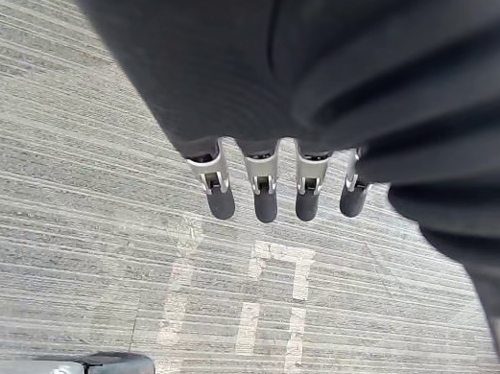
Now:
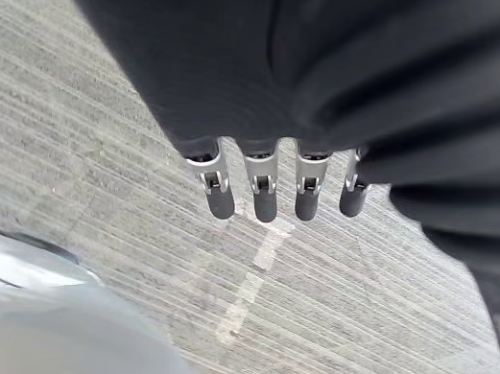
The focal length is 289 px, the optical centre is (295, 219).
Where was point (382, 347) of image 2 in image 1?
[409, 327]
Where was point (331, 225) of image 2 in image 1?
[342, 239]
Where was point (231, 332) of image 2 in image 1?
[296, 364]
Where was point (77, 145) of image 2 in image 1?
[107, 249]
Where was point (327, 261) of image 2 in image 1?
[349, 272]
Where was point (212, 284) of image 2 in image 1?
[267, 330]
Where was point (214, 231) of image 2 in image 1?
[253, 282]
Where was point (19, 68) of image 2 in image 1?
[16, 189]
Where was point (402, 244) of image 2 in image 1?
[400, 234]
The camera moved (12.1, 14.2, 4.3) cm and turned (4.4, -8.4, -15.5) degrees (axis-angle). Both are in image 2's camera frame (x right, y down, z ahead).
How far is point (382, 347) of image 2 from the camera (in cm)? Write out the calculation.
In image 1: (409, 327)
Lens distortion: small
Corrected for the turn = (409, 327) rotated by (-4.4, 8.4, 15.5) degrees = (425, 397)
Disparity in y = 397 - 347 = 50 px
Pixels from centre = 397 - 219 = 178 px
Depth = (focal length · move down - pixels from centre · move ahead) / disparity = (289 · 14.2 - 178 · 4.3) / 50 = (4103.8 - 765.4) / 50 = 3338.4 / 50 = 66.8 cm
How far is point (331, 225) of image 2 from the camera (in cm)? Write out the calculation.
In image 1: (342, 239)
Lens distortion: small
Corrected for the turn = (342, 239) rotated by (-4.4, 8.4, 15.5) degrees = (377, 281)
Disparity in y = 281 - 225 = 56 px
Pixels from centre = 281 - 219 = 62 px
Depth = (focal length · move down - pixels from centre · move ahead) / disparity = (289 · 14.2 - 62 · 4.3) / 56 = (4103.8 - 266.6) / 56 = 3837.2 / 56 = 68.5 cm
